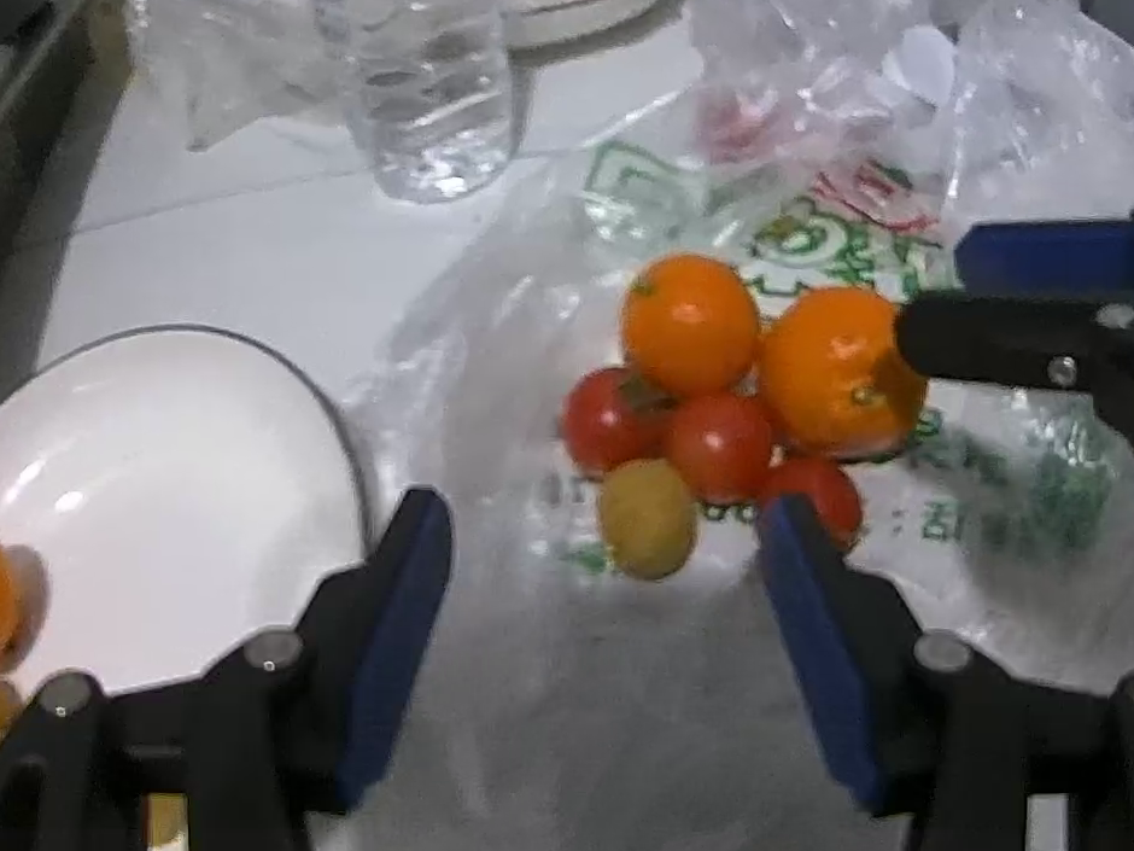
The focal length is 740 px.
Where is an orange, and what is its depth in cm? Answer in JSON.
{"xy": [843, 397], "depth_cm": 16.7}
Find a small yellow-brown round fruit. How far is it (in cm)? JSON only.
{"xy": [649, 517], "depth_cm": 16.5}
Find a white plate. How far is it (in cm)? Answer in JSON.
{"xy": [173, 495], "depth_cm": 19.3}
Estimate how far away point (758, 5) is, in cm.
24.0
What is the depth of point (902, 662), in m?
0.075
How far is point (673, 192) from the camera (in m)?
0.239
